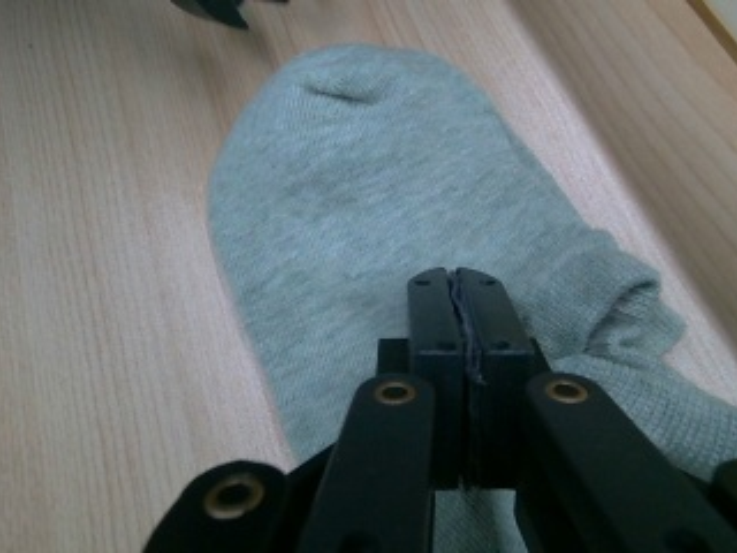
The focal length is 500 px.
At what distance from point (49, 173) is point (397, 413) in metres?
0.136

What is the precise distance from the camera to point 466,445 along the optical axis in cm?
7.4

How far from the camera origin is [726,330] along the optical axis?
0.103 m

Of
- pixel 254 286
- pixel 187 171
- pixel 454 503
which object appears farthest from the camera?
pixel 187 171

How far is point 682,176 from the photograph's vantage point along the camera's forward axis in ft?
0.379

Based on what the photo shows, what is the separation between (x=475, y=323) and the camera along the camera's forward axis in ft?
0.247

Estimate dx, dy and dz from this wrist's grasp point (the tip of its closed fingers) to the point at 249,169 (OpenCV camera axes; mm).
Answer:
(-44, -30, 3)

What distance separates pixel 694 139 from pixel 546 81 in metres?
0.040

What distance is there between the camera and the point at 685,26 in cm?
12.9

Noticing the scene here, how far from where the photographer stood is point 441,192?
0.101 metres

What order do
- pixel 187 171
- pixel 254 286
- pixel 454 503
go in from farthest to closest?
pixel 187 171
pixel 254 286
pixel 454 503

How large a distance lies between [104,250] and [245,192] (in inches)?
1.94

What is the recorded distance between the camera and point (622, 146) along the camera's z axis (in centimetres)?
12.1

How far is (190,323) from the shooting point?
12.6 cm

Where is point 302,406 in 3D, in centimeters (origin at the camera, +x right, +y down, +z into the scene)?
(-1.2, 2.5, 9.8)

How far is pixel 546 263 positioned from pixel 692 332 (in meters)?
0.041

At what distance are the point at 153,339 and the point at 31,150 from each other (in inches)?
2.92

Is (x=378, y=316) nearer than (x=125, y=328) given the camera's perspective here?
Yes

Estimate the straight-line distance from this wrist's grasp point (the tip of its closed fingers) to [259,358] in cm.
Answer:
4.5

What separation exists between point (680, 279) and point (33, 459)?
15.5 centimetres

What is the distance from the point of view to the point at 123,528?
0.113 metres

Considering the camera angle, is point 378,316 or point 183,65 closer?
point 378,316

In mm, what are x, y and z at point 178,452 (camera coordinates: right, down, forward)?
(-43, 40, 116)

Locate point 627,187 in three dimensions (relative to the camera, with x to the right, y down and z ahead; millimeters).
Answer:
(63, -22, 117)

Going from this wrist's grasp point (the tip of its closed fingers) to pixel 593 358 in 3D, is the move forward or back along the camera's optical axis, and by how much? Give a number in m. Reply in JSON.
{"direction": "back", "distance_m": 0.023}

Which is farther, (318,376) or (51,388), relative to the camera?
(51,388)

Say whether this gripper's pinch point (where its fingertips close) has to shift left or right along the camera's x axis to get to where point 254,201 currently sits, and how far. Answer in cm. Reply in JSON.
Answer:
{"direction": "left", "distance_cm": 4.3}
